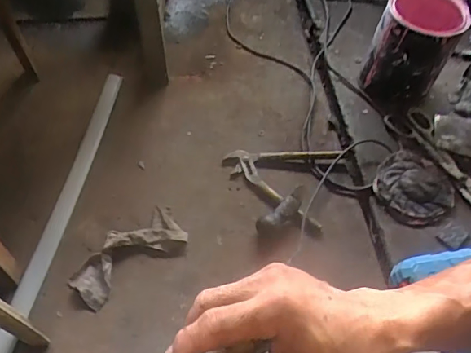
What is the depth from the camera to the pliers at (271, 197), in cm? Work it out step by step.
Opposite edges: (221, 160), (336, 159)
Real size across the view ≈ 22.8 cm
Size in pixels = √((336 − 221)² + (160 − 159)²) = 115 px
Focal length ≈ 470 px
Distance = focal length × real size / size in pixels = 470 × 22.8 / 115 = 93.2 cm
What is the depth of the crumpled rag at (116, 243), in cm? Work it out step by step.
Opposite edges: (74, 291), (175, 221)
Real size across the view ≈ 22.3 cm
Size in pixels = √((175 − 74)² + (291 − 221)²) = 123 px
Distance = focal length × real size / size in pixels = 470 × 22.3 / 123 = 85.2 cm
